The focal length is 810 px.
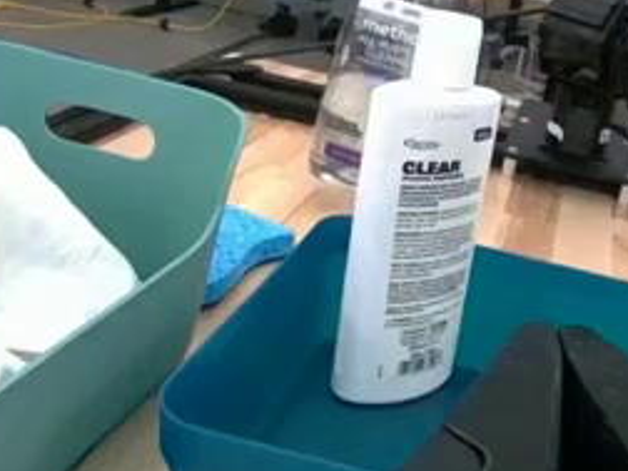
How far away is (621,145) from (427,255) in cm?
45.6

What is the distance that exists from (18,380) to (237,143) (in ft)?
0.468

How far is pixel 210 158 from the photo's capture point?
0.397m

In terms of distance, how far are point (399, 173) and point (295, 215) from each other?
0.807 feet

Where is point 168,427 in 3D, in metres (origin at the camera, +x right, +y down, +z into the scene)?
(-0.044, 0.060, 0.270)

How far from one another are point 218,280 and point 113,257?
0.276 feet

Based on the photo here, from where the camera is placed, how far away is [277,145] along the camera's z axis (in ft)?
2.312

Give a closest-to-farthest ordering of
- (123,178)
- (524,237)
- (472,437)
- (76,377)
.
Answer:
(472,437), (76,377), (123,178), (524,237)

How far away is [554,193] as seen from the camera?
678 millimetres

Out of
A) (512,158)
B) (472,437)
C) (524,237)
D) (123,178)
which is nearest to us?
(472,437)

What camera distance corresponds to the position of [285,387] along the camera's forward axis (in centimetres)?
38.9

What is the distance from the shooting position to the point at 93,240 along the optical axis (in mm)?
394

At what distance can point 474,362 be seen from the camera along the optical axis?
1.388 feet

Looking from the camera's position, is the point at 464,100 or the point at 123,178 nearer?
the point at 464,100

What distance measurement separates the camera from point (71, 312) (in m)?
0.367

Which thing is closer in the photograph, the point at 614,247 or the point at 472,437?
the point at 472,437

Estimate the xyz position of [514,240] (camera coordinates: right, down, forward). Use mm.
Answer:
(147, 4, 580)

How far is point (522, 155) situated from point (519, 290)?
1.046 feet

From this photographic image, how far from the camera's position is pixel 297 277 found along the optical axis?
0.386m

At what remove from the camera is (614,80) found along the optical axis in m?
0.654

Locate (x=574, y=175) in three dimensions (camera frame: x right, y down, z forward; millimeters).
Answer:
(229, -53, 683)

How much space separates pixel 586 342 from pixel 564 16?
24.50 inches

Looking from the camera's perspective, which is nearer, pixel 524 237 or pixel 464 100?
pixel 464 100
